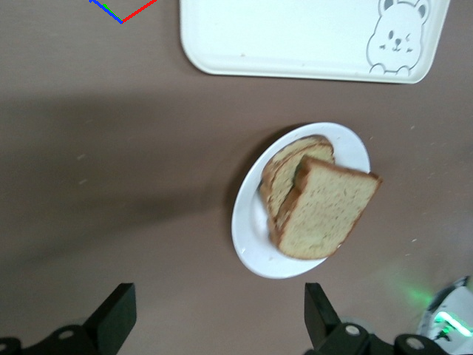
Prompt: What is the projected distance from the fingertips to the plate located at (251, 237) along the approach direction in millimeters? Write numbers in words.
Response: Two hundred four millimetres

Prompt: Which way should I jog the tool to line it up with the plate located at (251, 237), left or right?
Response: Right

